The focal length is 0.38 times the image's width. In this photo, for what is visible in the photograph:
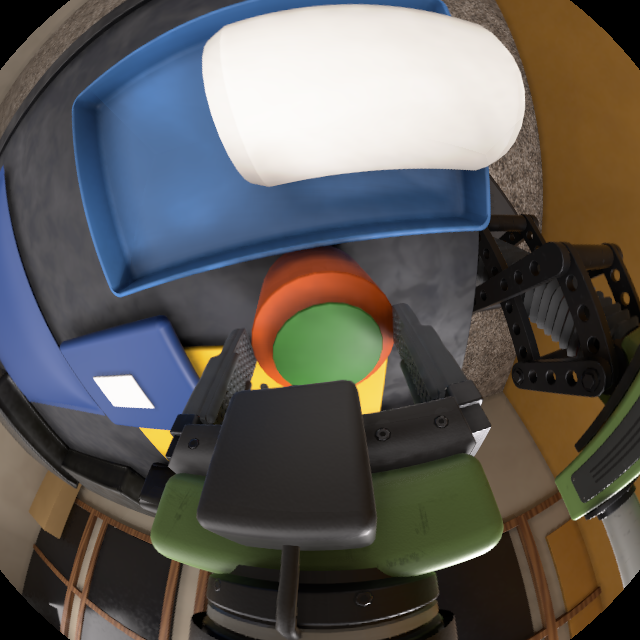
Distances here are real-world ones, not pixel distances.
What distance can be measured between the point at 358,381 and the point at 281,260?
0.349ft

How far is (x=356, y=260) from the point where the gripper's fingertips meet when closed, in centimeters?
8.9

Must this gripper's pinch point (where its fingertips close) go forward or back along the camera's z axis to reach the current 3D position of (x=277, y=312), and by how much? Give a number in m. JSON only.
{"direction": "back", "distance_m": 0.020}

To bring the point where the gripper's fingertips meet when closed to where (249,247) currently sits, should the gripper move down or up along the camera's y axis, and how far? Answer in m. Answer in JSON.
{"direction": "up", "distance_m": 0.069}

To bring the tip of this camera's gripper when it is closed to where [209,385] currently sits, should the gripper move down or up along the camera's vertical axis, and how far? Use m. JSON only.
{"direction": "down", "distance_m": 0.022}

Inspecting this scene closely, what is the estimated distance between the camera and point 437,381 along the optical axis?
0.087 m

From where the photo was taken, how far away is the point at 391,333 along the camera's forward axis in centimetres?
15.7

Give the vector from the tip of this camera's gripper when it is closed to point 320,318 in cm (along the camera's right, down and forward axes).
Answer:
(0.0, -1.0, -2.6)

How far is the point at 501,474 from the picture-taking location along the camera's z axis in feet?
3.045

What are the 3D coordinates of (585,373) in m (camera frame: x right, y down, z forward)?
(0.348, 0.070, 0.178)

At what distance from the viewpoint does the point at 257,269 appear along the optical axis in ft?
0.707

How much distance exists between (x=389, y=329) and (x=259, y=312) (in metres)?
0.082

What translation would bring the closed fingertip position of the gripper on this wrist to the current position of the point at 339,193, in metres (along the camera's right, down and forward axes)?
(0.015, -0.110, 0.018)

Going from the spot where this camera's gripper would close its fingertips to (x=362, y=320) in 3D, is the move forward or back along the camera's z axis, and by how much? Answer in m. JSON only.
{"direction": "back", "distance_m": 0.022}

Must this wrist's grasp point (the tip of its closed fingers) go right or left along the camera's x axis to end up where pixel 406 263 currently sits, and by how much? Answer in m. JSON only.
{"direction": "right", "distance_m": 0.080}

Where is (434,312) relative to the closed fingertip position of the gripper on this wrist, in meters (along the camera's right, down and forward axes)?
(0.121, -0.017, 0.082)

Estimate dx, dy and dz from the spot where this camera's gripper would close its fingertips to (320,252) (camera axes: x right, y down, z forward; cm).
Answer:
(0.0, -5.7, 1.2)

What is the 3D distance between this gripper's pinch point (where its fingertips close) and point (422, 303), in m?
0.132

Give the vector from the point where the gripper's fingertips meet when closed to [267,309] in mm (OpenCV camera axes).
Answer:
(-30, -15, -20)

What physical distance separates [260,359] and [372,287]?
84 mm
